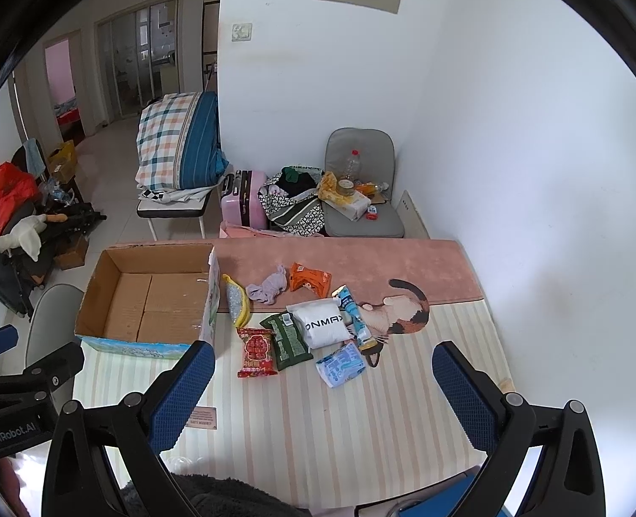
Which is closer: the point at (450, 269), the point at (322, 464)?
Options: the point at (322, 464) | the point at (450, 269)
the point at (322, 464)
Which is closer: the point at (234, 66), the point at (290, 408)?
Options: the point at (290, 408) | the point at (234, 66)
the point at (290, 408)
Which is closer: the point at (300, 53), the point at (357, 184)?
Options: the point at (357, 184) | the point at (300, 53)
the point at (300, 53)
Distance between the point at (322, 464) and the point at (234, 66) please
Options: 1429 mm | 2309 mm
1429 mm
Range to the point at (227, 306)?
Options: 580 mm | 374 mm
580 mm
